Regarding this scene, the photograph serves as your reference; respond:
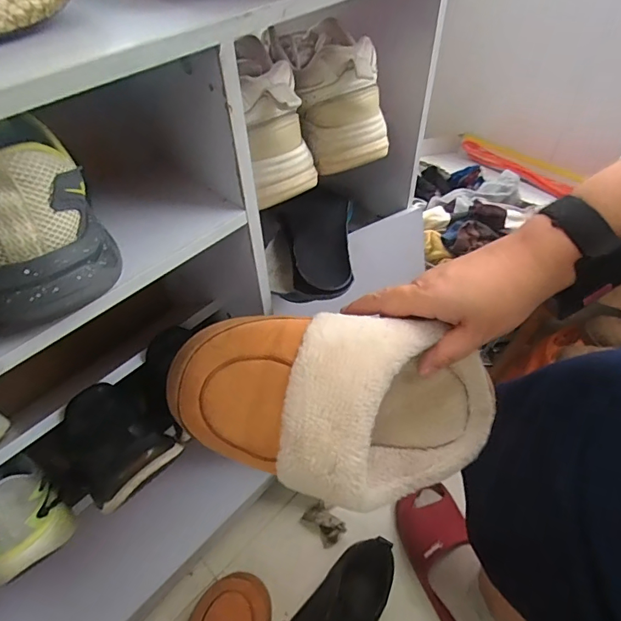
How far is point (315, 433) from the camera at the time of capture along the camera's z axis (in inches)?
11.58

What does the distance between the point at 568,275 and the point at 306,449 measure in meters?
0.214

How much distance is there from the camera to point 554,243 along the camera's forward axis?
0.291m

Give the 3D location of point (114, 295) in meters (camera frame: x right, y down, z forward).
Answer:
(-0.132, -0.010, 0.293)

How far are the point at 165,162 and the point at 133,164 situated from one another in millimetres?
45

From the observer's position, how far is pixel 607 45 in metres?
0.891

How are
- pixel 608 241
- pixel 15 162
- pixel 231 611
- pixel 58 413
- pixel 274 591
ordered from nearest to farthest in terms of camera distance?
pixel 15 162, pixel 608 241, pixel 58 413, pixel 231 611, pixel 274 591

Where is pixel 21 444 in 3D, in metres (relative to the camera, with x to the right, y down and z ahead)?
(-0.272, 0.126, 0.408)

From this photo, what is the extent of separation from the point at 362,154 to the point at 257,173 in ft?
0.344

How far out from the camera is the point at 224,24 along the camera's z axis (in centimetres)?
24.9

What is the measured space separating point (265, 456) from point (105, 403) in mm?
215

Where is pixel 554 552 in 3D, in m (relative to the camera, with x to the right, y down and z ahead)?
(0.211, 0.209, 0.375)

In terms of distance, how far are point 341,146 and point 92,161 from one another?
0.826ft

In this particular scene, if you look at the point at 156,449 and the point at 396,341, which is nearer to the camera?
the point at 396,341

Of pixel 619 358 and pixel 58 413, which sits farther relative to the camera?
pixel 58 413

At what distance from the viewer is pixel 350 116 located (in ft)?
1.226

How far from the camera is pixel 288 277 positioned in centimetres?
45.1

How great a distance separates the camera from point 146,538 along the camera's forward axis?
68.0cm

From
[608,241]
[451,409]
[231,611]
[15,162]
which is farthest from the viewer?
[231,611]

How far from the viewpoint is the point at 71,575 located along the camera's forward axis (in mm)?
613

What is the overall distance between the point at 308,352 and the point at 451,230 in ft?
1.287

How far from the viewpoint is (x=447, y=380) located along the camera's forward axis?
0.346 m

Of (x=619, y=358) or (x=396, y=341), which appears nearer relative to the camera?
(x=396, y=341)
